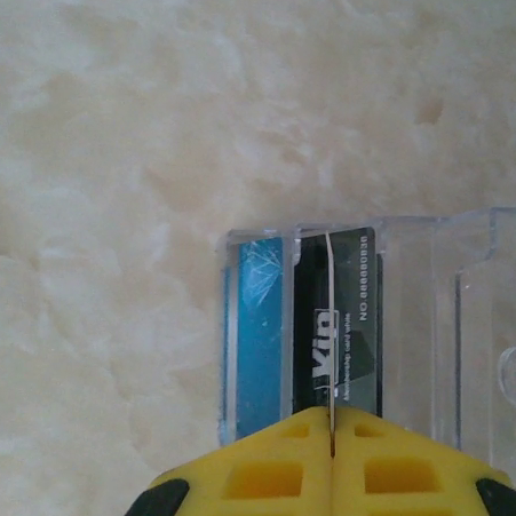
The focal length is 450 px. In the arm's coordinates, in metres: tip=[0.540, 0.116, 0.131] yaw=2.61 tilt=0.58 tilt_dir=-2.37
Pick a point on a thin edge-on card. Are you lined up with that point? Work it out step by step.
Thin edge-on card: pixel (331, 326)
Going straight down, the gripper lands at: (295, 383)
Error right in the image ~ 0.012 m
Error up in the image ~ 0.020 m
Image right, in the arm's axes = (cos(yaw), sin(yaw)) = (cos(2.61), sin(2.61)) = (-0.862, 0.507)
Image up, in the arm's axes = (-sin(yaw), cos(yaw)) = (-0.507, -0.862)
Move = error right * image right + error up * image up = 0.012 * (-0.862, 0.507) + 0.020 * (-0.507, -0.862) = (-0.020, -0.011) m
Target = tip + move = (0.540, 0.116) + (-0.020, -0.011) = (0.520, 0.105) m
Distance to move = sqrt((-0.020)**2 + (-0.011)**2) = 0.023 m
Lined up (within 0.02 m)? 0.023 >= 0.02, so no
